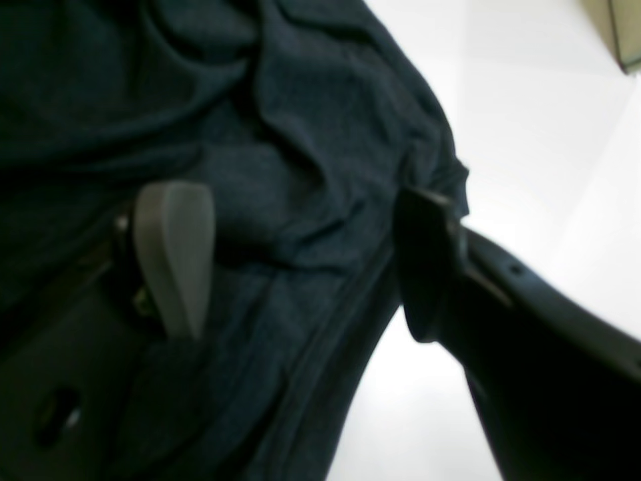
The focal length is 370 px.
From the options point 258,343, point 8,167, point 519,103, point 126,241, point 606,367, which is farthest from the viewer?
point 519,103

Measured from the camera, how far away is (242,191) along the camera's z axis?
143mm

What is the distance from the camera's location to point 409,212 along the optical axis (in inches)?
3.70

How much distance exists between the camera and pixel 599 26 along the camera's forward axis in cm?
32.3

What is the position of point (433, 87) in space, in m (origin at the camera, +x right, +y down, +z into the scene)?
(0.065, -0.089, 0.217)

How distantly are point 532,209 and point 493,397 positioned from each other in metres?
0.19

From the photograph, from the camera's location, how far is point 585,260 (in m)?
0.24

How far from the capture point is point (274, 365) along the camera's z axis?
0.14 m

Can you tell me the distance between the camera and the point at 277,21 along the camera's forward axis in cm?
17.1

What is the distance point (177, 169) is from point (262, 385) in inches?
3.36

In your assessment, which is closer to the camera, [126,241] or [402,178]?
[126,241]

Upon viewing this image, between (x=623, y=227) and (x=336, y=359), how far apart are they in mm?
245

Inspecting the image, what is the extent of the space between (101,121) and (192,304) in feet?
0.25

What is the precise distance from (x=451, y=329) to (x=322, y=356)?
3.03 inches

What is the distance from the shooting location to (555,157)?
0.829 feet

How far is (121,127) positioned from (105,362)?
80mm

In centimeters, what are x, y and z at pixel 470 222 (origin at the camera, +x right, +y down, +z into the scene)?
(8.1, -1.0, 20.4)

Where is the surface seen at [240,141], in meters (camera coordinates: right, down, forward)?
(-0.035, -0.042, 0.156)

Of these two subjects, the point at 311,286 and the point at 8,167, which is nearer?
the point at 8,167

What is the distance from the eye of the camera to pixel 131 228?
7.1 centimetres

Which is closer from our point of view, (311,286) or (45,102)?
(45,102)

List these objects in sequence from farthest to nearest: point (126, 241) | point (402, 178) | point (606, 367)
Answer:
point (402, 178)
point (126, 241)
point (606, 367)

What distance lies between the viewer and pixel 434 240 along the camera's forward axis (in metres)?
0.08
